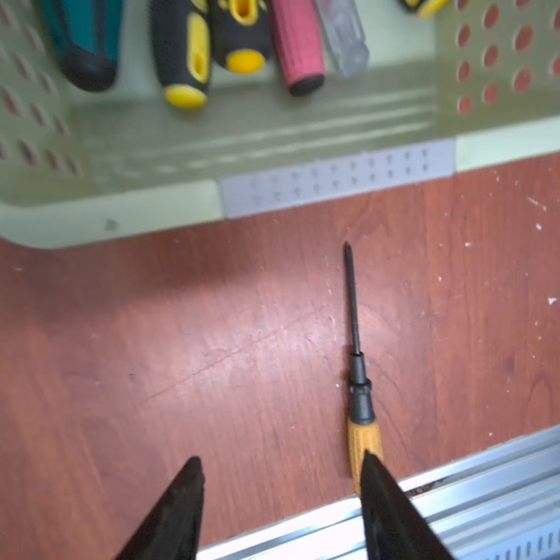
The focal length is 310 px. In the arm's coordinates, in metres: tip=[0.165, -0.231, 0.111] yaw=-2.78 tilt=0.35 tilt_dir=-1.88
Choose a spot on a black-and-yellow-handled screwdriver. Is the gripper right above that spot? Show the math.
Black-and-yellow-handled screwdriver: pixel (364, 438)
Where the gripper would land: (249, 338)
Offset right in the image ≈ 0.070 m
Offset up in the image ≈ -0.063 m
Image right, in the arm's axes = (cos(yaw), sin(yaw)) = (cos(-2.78), sin(-2.78)) = (-0.935, -0.354)
Image up, in the arm's axes = (-sin(yaw), cos(yaw)) = (0.354, -0.935)
Move = offset right * image right + offset up * image up = 0.070 * (-0.935, -0.354) + (-0.063) * (0.354, -0.935) = (-0.088, 0.034) m
Goal = tip + move = (0.165, -0.231) + (-0.088, 0.034) = (0.077, -0.197) m
Length of the move = sqrt((-0.088)^2 + 0.034^2) = 0.094 m
Lined up (within 0.02 m)? 0.094 >= 0.02, so no
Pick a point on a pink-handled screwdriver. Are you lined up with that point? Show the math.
Pink-handled screwdriver: pixel (296, 24)
Where the gripper would land: (249, 338)
Offset right in the image ≈ 0.023 m
Offset up in the image ≈ 0.152 m
Image right, in the arm's axes = (cos(yaw), sin(yaw)) = (cos(-2.78), sin(-2.78)) = (-0.935, -0.354)
Image up, in the arm's axes = (-sin(yaw), cos(yaw)) = (0.354, -0.935)
Move = offset right * image right + offset up * image up = 0.023 * (-0.935, -0.354) + 0.152 * (0.354, -0.935) = (0.032, -0.150) m
Goal = tip + move = (0.165, -0.231) + (0.032, -0.150) = (0.197, -0.381) m
Length of the move = sqrt(0.032^2 + (-0.150)^2) = 0.153 m
Lined up (within 0.02 m)? 0.153 >= 0.02, so no
